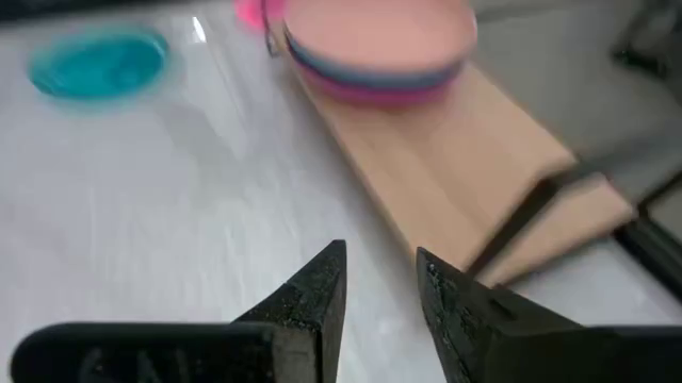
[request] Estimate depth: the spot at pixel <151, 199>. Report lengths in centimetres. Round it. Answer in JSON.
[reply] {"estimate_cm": 31}
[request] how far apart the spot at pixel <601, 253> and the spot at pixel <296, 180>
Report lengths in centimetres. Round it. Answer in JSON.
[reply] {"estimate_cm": 29}
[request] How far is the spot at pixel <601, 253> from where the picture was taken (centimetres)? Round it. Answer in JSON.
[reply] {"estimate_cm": 30}
